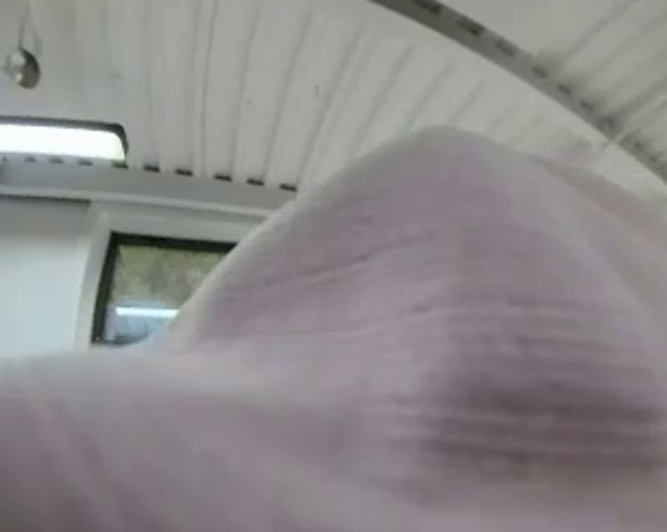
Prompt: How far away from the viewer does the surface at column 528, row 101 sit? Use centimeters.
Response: around 143.7 centimeters

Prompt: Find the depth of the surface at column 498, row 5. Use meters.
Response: around 0.960 meters

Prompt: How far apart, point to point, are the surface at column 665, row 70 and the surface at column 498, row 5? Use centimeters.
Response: around 132.9 centimeters

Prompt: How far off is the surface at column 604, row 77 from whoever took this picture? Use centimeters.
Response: around 132.3 centimeters

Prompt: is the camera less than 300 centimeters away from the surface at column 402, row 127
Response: yes

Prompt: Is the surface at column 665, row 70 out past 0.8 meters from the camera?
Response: yes

